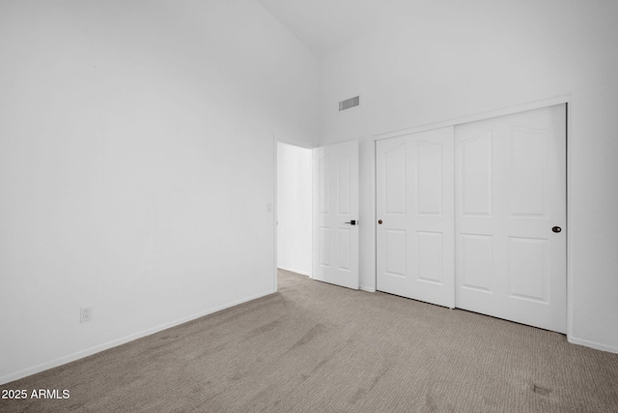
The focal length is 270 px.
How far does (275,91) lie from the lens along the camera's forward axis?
383cm

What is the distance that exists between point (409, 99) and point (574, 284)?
2.51m

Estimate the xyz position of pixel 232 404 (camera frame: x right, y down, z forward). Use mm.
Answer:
(-464, 1197, 1654)

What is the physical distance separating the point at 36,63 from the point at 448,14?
3953mm

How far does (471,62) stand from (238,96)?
2.69m

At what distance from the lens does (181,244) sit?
113 inches

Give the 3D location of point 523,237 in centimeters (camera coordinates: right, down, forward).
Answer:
(214, 31, 272)

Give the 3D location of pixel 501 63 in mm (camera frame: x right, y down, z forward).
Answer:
(1950, -1447, 2770)

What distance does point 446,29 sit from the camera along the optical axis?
3.14 m

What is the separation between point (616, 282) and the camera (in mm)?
2193

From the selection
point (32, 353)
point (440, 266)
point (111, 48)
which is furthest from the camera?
point (440, 266)

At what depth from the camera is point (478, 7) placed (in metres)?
2.91

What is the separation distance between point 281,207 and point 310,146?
4.72ft

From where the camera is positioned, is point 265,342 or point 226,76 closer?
point 265,342

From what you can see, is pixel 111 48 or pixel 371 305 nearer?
pixel 111 48

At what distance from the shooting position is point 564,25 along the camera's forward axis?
2.43m

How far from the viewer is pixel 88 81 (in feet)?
7.48

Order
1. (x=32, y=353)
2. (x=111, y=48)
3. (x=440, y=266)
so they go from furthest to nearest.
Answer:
(x=440, y=266), (x=111, y=48), (x=32, y=353)

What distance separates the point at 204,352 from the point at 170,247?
1.10m

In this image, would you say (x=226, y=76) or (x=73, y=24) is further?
(x=226, y=76)

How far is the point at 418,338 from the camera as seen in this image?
8.07ft

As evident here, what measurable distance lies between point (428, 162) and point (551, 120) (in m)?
1.16

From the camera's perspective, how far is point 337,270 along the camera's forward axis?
4094mm
